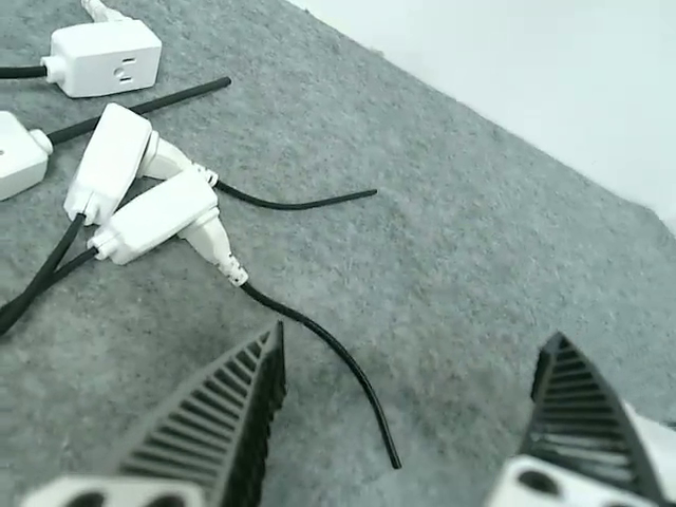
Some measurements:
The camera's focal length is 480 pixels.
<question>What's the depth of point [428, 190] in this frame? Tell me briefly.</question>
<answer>Estimated at 38.3 cm.</answer>
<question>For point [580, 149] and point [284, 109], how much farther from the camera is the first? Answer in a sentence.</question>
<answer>It's 24.2 cm farther away.</answer>
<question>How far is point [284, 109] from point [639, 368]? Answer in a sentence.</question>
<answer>It's about 39.8 cm.</answer>
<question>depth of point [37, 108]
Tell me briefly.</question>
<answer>Estimated at 22.5 cm.</answer>
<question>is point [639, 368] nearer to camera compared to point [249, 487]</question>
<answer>nope</answer>
